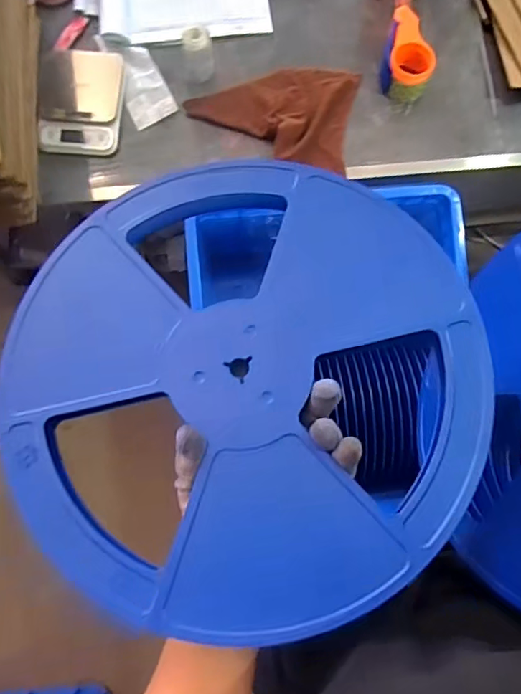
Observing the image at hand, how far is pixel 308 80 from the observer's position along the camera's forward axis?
962 mm

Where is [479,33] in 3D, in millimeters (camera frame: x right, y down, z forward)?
(431, -620, 1002)

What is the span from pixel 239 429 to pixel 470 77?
0.976m

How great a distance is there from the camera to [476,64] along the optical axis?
99.0cm

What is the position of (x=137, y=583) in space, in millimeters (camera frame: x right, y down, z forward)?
(-74, 142, 305)

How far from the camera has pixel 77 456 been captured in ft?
4.141

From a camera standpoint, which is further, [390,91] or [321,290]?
[390,91]

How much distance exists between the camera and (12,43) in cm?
84.1

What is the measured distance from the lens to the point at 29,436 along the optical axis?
337mm

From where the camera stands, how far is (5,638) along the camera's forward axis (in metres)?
1.444

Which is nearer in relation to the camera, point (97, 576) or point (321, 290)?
point (97, 576)

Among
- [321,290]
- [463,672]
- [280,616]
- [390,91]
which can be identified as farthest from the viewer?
[390,91]

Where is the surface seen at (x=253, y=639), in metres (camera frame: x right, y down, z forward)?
(-0.004, 0.167, 0.291)

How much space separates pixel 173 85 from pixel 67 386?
79.5cm

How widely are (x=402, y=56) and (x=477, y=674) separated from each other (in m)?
1.002

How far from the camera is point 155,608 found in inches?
11.73

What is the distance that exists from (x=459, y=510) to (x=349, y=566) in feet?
0.241

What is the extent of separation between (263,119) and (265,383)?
2.455 feet

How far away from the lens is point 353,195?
373mm

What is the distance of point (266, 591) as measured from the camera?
29.7 cm

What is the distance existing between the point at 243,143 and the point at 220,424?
76.1cm

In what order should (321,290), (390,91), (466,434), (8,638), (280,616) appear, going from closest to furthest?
(280,616) → (466,434) → (321,290) → (390,91) → (8,638)

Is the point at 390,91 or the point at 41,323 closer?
the point at 41,323
